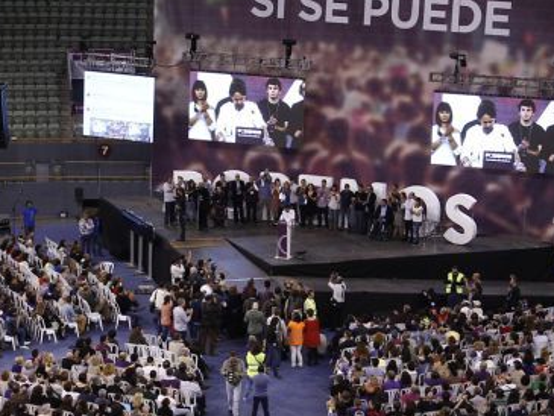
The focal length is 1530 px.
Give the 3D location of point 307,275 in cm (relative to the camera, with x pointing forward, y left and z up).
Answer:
(3510, -70, -155)

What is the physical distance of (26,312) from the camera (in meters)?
32.1

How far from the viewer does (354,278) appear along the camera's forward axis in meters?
35.2

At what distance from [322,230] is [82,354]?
12131 mm

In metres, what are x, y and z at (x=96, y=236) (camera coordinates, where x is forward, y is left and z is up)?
(39.80, 4.69, -0.73)

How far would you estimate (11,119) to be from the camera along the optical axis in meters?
44.7

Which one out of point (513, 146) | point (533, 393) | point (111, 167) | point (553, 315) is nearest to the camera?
point (533, 393)

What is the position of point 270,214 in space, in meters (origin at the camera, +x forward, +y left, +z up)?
(38.76, 0.15, -0.18)

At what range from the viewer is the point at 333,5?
123 feet

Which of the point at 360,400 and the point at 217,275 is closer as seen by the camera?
the point at 360,400

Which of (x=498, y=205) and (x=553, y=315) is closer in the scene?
(x=553, y=315)

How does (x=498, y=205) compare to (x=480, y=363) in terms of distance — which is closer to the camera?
(x=480, y=363)

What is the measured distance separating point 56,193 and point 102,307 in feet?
38.4

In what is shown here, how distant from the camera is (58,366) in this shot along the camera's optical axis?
2755 centimetres

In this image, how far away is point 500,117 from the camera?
36943 millimetres

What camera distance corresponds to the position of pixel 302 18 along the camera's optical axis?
37.7 meters

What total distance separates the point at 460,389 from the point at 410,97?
1245 centimetres

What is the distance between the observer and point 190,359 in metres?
28.3

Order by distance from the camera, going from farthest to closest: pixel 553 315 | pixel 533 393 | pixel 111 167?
pixel 111 167
pixel 553 315
pixel 533 393

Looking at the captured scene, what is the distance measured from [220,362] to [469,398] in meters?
7.17

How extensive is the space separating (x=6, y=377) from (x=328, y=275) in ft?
35.6

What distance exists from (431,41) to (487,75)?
5.13 feet

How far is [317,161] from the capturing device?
38610mm
